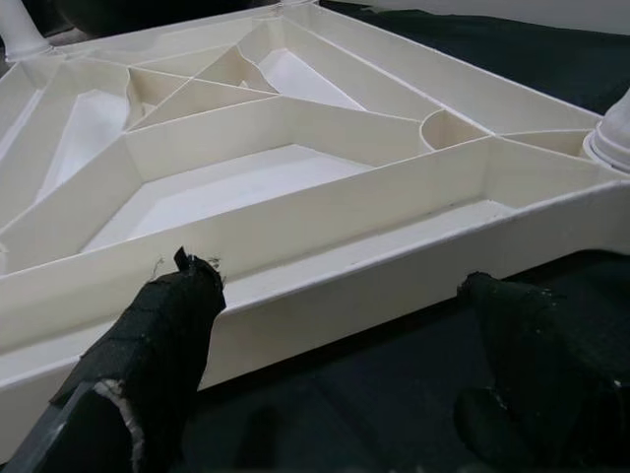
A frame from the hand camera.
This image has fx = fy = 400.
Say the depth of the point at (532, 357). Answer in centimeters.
Around 7.4 cm.

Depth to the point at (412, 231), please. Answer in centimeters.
Around 16.9 cm.

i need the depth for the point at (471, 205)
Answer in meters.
Around 0.177 m.

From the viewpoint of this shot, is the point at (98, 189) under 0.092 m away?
No.

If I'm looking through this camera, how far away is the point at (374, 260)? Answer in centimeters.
Around 12.2 cm.

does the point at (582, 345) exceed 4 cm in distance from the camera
Yes.

